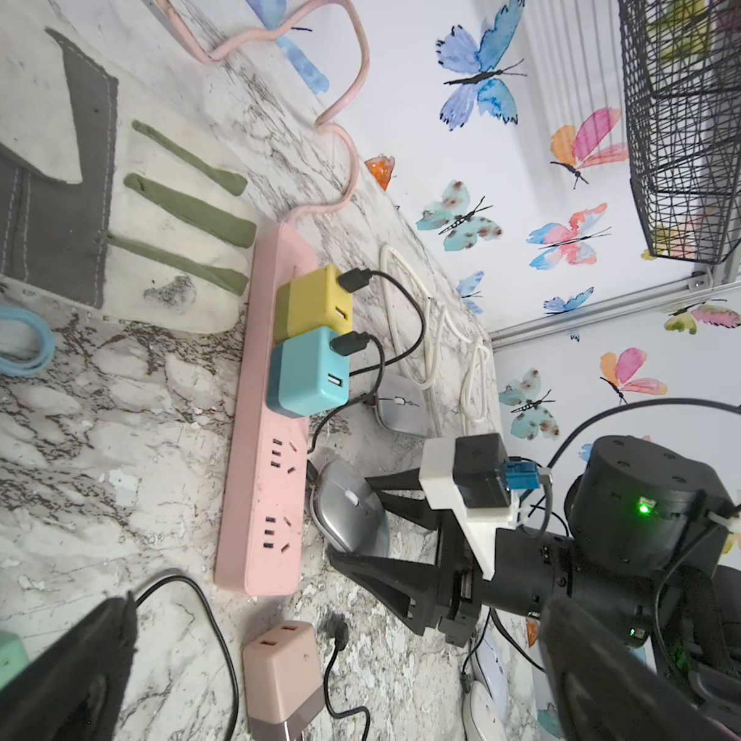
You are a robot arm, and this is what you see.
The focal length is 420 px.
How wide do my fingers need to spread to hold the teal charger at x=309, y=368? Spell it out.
Two inches.
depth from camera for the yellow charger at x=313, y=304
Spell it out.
Ten inches.
